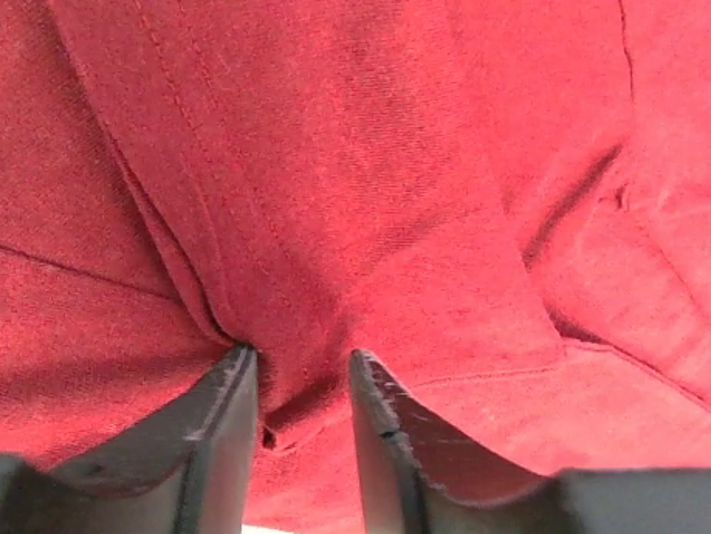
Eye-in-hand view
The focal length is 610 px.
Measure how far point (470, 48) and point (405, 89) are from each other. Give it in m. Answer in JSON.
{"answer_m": 0.022}

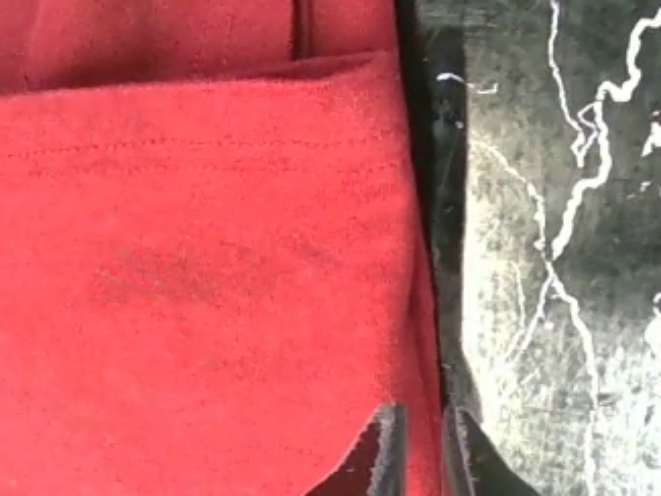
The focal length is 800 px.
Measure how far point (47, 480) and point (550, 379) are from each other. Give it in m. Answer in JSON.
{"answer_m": 0.160}

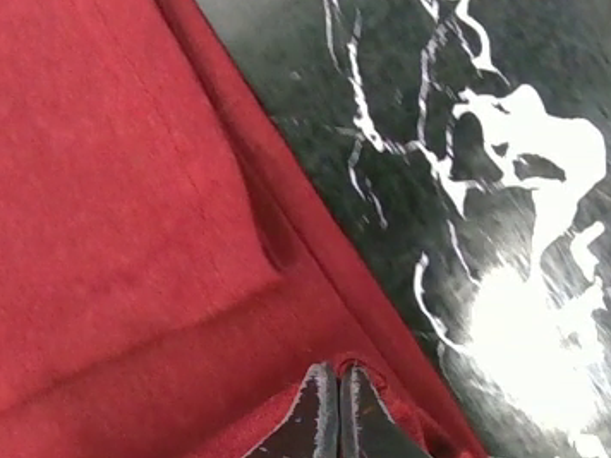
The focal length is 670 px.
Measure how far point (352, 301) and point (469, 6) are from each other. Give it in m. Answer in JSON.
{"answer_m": 0.080}

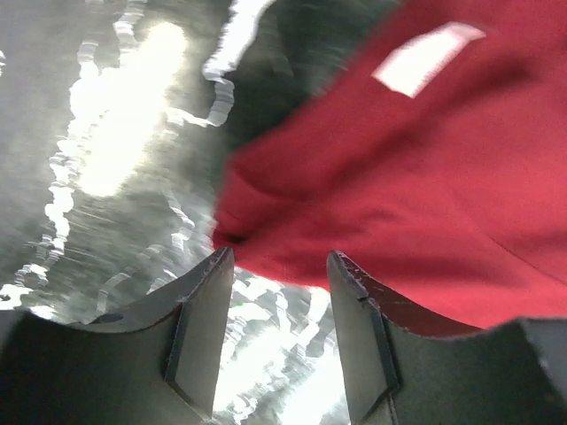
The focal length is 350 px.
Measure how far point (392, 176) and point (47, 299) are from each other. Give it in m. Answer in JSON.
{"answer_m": 0.190}

